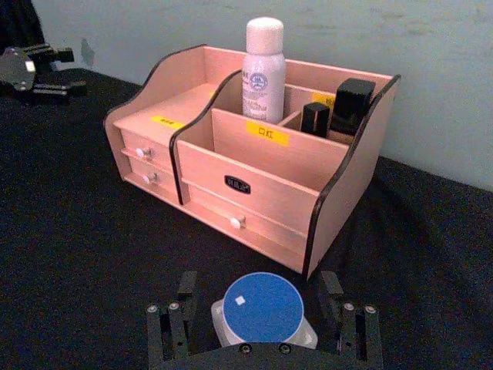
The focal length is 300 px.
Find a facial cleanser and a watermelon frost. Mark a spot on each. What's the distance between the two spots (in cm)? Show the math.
Facial cleanser: at (264, 72), depth ≈ 29.1 cm
Watermelon frost: at (263, 308), depth ≈ 19.9 cm
Difference across the image ≈ 18.9 cm
Depth difference = 29.1 − 19.9 = 9.2 cm
Straight-line distance = √(difference across the image² + depth difference²) = √(18.9² + 9.2²) = 21.0 cm
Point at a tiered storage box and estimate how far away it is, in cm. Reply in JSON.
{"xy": [254, 186], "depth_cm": 27.4}
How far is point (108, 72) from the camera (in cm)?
78.8
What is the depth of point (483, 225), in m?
0.323
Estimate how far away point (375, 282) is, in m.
0.273
